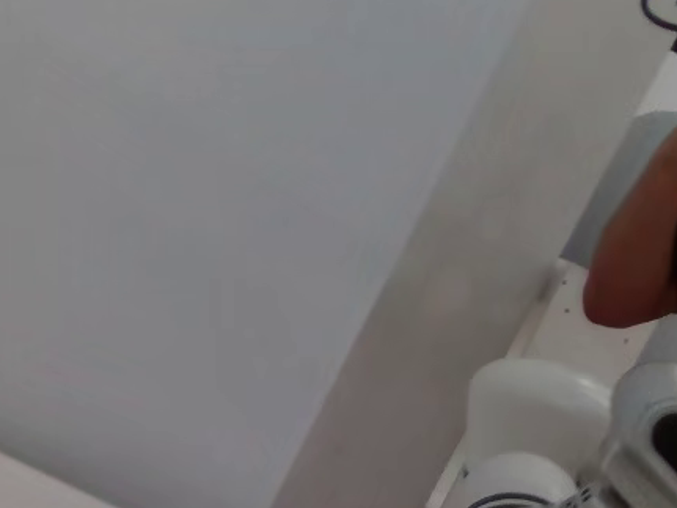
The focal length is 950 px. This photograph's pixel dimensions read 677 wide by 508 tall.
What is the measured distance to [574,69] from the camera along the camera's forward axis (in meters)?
1.241

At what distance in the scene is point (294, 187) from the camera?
68.0cm

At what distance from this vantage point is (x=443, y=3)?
67.4 cm

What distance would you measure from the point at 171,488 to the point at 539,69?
0.747 metres

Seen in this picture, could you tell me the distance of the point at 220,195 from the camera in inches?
26.57

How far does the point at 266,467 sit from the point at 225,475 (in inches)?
1.21

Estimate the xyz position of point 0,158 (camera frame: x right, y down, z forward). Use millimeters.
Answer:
(-229, -65, 658)

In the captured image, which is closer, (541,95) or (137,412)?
(137,412)

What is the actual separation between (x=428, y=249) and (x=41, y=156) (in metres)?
0.583

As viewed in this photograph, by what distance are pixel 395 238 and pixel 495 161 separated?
56.2cm

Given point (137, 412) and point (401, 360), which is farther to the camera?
point (401, 360)

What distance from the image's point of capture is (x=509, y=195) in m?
1.278

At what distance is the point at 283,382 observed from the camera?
69.9cm

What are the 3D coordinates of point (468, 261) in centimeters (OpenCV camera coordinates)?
(16.9, 1.0, 124.3)

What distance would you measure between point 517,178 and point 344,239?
632 millimetres

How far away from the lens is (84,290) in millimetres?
674

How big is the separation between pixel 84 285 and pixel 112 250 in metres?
0.032

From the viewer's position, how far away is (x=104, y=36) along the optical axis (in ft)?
2.148

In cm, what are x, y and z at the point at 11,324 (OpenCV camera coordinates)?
(-22.9, 5.0, 67.3)

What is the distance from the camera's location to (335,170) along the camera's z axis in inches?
26.84

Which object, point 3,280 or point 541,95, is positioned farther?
point 541,95
